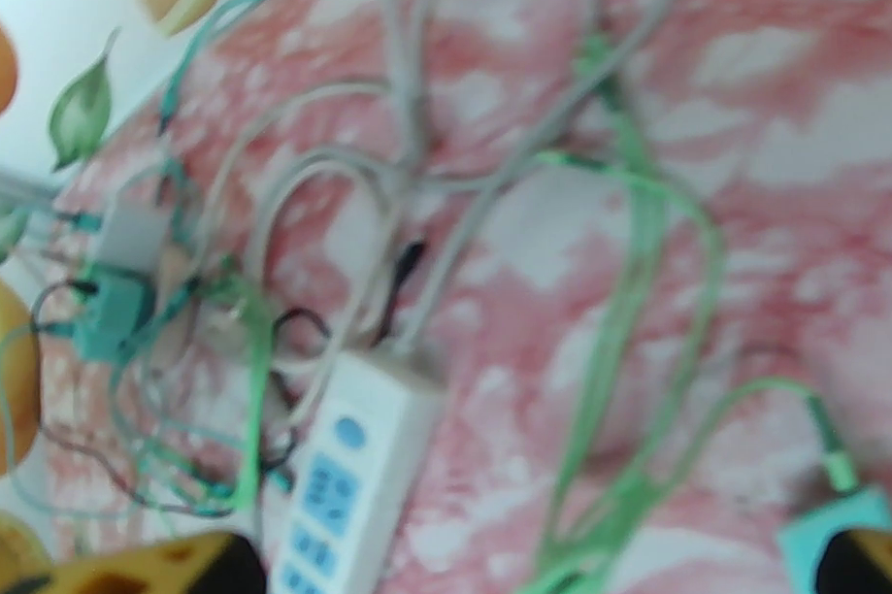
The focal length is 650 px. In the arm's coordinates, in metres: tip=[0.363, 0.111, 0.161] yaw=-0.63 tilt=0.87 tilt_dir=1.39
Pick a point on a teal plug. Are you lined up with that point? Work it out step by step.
Teal plug: pixel (806, 539)
Where the gripper would land if lowered vertically: (745, 500)
Offset right in the picture ≈ 0.026 m
Offset up in the picture ≈ -0.013 m
Picture right, in the arm's axes = (cos(yaw), sin(yaw)) = (cos(-0.63), sin(-0.63)) = (0.808, -0.589)
Picture up, in the arm's axes = (-sin(yaw), cos(yaw)) = (0.589, 0.808)
Move = offset right * picture right + offset up * picture up = 0.026 * (0.808, -0.589) + (-0.013) * (0.589, 0.808) = (0.013, -0.026) m
Goal = tip + move = (0.363, 0.111) + (0.013, -0.026) = (0.376, 0.085) m
Distance to move = sqrt(0.013^2 + (-0.026)^2) = 0.029 m
Lined up (within 0.02 m)? 0.029 >= 0.02, so no
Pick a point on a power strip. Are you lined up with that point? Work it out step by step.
Power strip: pixel (379, 412)
Where the gripper would land if lowered vertically: (745, 500)
Offset right in the picture ≈ -0.152 m
Offset up in the picture ≈ 0.040 m
Picture right, in the arm's axes = (cos(yaw), sin(yaw)) = (cos(-0.63), sin(-0.63)) = (0.808, -0.589)
Picture up, in the arm's axes = (-sin(yaw), cos(yaw)) = (0.589, 0.808)
Move = offset right * picture right + offset up * picture up = -0.152 * (0.808, -0.589) + 0.040 * (0.589, 0.808) = (-0.099, 0.122) m
Goal = tip + move = (0.363, 0.111) + (-0.099, 0.122) = (0.264, 0.233) m
Distance to move = sqrt((-0.099)^2 + 0.122^2) = 0.157 m
Lined up (within 0.02 m)? 0.157 >= 0.02, so no
